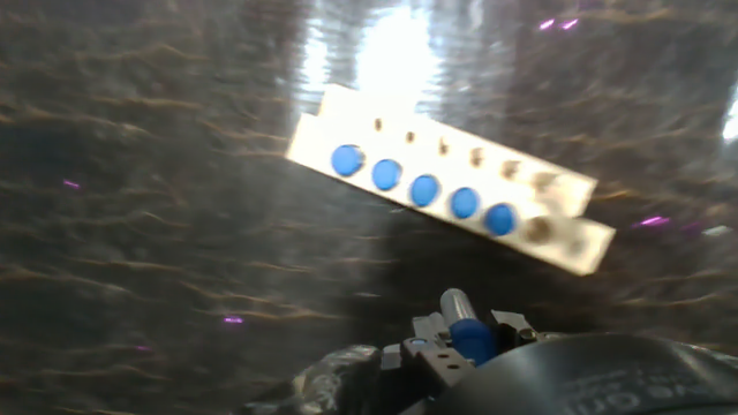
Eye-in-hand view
Compute the depth of the spot at pixel x=464, y=70 in camera coordinates. In mm, please. Leave out the unit.
440
Compute the depth of the spot at pixel x=114, y=78 in camera coordinates. In mm, please. Leave out the unit.
452
Compute the depth of the spot at pixel x=556, y=81 in camera coordinates. In mm, please. Leave out the unit.
439
Compute the depth of the spot at pixel x=551, y=54 in camera coordinates. In mm, please. Leave out the unit.
436
Compute the depth of the spot at pixel x=9, y=241 in camera coordinates. In mm, please. Leave out the unit.
472
Compute the depth of the spot at pixel x=534, y=279 in camera coordinates. In mm, please. Leave out the unit.
466
